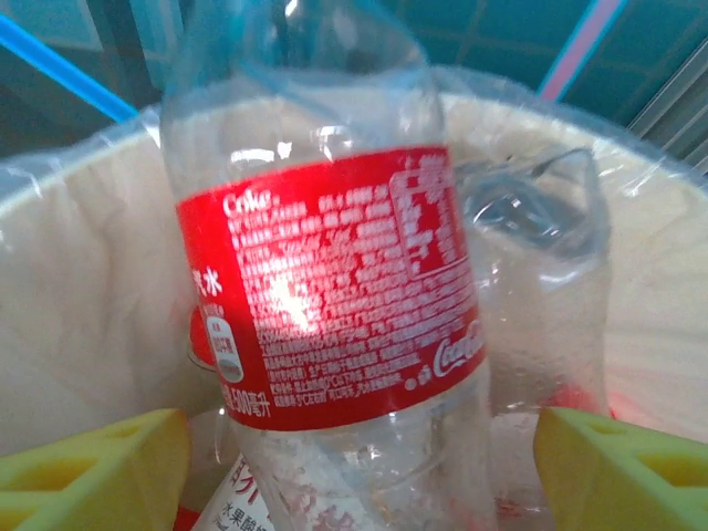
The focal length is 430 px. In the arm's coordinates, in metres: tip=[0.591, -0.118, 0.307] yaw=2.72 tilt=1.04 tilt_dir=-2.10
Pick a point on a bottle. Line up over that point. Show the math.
Bottle: at (374, 254)
Where the gripper would land: (362, 430)
Error right in the image ~ -0.005 m (measured parallel to the ground, though from here the point appears right of the landing spot)
Error up in the image ~ 0.021 m
Image right, in the arm's axes = (cos(yaw), sin(yaw)) = (cos(2.72), sin(2.72)) = (-0.912, 0.409)
Image up, in the arm's axes = (-sin(yaw), cos(yaw)) = (-0.409, -0.912)
Move = error right * image right + error up * image up = -0.005 * (-0.912, 0.409) + 0.021 * (-0.409, -0.912) = (-0.004, -0.021) m
Goal = tip + move = (0.591, -0.118) + (-0.004, -0.021) = (0.587, -0.139) m
Distance to move = sqrt((-0.004)**2 + (-0.021)**2) = 0.021 m
Lined up before the move (within 0.02 m)? 0.021 >= 0.02, so no
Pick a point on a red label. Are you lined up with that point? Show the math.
Red label: at (333, 273)
Where the gripper would land: (362, 430)
Error right in the image ~ -0.011 m
Error up in the image ~ 0.018 m
Image right, in the arm's axes = (cos(yaw), sin(yaw)) = (cos(2.72), sin(2.72)) = (-0.912, 0.409)
Image up, in the arm's axes = (-sin(yaw), cos(yaw)) = (-0.409, -0.912)
Move = error right * image right + error up * image up = -0.011 * (-0.912, 0.409) + 0.018 * (-0.409, -0.912) = (0.003, -0.021) m
Goal = tip + move = (0.591, -0.118) + (0.003, -0.021) = (0.594, -0.139) m
Distance to move = sqrt(0.003**2 + (-0.021)**2) = 0.021 m
Lined up (within 0.02 m)? 0.021 >= 0.02, so no
